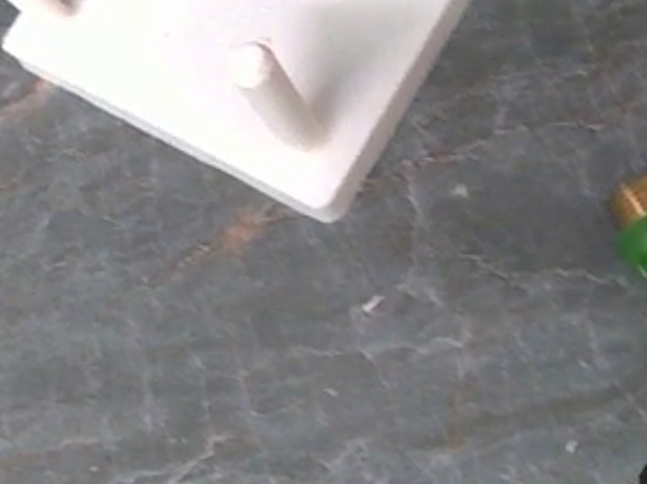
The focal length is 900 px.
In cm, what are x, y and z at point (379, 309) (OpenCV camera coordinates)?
(1.7, 2.2, 29.9)

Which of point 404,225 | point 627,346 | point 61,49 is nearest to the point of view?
point 627,346

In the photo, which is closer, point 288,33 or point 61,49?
point 288,33

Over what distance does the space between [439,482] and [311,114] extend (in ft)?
0.393

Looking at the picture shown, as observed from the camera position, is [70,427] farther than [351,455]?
Yes

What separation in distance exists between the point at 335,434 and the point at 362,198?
0.079 metres

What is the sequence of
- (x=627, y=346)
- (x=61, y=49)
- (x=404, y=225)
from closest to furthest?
1. (x=627, y=346)
2. (x=404, y=225)
3. (x=61, y=49)

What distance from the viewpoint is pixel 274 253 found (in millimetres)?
312

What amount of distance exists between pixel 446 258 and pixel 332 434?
0.220 feet

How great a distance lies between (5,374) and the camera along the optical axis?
0.325 m

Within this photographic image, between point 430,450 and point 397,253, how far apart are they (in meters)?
0.063

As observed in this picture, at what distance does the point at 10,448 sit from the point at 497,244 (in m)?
0.184

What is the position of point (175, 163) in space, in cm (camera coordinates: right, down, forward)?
(-5.5, -2.9, 33.1)

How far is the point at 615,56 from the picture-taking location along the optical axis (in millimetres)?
303

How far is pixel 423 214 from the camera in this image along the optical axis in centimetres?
30.4

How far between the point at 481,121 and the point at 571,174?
3.4cm

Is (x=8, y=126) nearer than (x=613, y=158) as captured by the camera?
No

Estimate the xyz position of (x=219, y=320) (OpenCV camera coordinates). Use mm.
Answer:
(-36, 27, 310)

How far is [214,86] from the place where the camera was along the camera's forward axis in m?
0.318

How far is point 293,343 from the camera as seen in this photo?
0.302m

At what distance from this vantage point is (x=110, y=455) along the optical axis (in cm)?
30.7

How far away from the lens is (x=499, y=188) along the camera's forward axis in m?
0.300

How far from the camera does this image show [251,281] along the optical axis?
311 mm
